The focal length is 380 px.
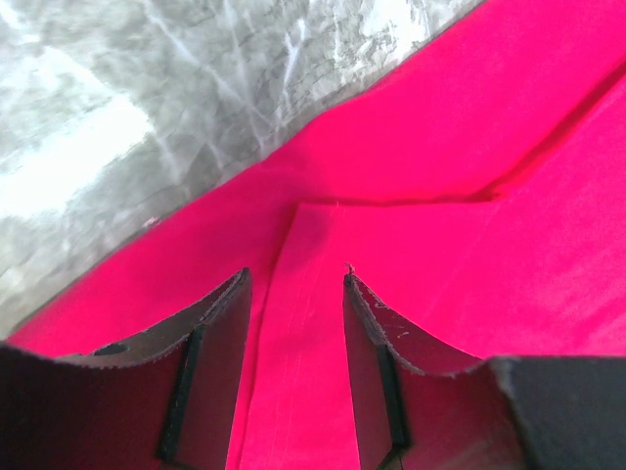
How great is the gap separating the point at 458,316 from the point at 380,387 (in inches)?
7.38

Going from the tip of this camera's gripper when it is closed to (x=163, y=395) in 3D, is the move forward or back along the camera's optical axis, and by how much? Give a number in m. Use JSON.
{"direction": "back", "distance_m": 0.085}

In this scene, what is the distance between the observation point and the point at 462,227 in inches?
8.45

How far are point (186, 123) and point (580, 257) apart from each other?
10.39 inches

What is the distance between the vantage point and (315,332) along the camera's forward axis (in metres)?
0.205

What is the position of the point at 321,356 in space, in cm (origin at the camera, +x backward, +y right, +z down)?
(-21.1, 0.5, 6.6)

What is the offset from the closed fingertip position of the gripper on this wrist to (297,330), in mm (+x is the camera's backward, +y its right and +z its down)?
(-52, -1, 31)

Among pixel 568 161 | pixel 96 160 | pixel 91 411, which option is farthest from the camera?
pixel 568 161

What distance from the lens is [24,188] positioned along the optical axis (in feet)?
0.482

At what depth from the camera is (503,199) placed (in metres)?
0.216

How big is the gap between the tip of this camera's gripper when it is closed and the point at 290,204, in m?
0.044

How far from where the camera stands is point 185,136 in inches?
6.29

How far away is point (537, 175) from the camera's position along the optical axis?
0.224 m

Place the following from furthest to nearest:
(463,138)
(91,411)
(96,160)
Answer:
1. (463,138)
2. (96,160)
3. (91,411)

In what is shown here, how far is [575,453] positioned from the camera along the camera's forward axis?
0.095ft

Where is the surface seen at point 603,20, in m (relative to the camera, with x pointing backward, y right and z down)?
(-0.202, 0.156, -0.116)

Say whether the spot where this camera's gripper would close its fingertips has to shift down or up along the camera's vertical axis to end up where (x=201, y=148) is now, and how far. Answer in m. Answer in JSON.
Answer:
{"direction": "up", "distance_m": 0.056}

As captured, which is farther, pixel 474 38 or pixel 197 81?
pixel 474 38

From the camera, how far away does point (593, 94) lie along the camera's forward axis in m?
0.215

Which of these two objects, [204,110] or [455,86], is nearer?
[204,110]

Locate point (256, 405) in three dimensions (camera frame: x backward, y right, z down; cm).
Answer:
(-20.5, -3.0, 9.1)

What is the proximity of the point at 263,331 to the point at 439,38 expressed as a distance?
0.543ft

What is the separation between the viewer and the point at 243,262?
0.182m

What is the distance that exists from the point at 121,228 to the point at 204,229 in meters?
0.035

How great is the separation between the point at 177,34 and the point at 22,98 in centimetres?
6.1

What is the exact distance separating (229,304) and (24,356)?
7.3cm

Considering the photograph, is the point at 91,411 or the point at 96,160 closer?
the point at 91,411
